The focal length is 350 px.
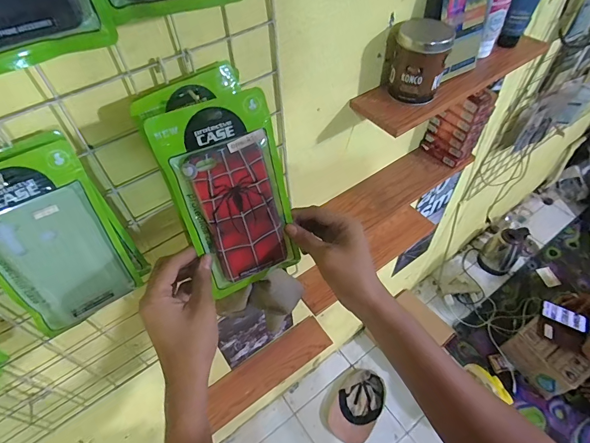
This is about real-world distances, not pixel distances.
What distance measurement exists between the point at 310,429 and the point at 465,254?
1104mm

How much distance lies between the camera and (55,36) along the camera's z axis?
0.747 ft

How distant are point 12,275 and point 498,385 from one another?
1341 mm

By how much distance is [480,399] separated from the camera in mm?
368

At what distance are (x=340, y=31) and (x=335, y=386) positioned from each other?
1305mm

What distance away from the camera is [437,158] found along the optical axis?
2.518 feet

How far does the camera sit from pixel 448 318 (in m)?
1.56

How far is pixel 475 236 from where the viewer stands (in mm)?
1818

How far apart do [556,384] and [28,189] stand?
168.3cm

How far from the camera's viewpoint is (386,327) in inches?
14.71

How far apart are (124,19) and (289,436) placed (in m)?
1.43

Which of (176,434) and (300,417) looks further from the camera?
(300,417)

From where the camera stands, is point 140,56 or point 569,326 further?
point 569,326

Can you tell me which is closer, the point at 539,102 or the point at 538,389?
the point at 539,102

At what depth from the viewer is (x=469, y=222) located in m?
1.70

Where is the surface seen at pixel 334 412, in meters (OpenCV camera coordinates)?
(0.147, 0.723, 1.358)

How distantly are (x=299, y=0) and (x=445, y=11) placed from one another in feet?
0.79

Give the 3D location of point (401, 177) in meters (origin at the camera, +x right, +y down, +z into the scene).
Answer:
(0.225, -0.092, 0.750)

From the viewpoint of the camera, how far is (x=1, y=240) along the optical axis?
304 millimetres

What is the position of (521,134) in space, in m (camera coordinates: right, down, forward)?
(0.714, -0.274, 1.120)

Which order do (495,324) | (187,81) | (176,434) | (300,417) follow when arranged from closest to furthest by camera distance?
(176,434)
(187,81)
(300,417)
(495,324)

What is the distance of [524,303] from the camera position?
161.7cm

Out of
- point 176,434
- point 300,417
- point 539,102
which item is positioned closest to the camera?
point 176,434
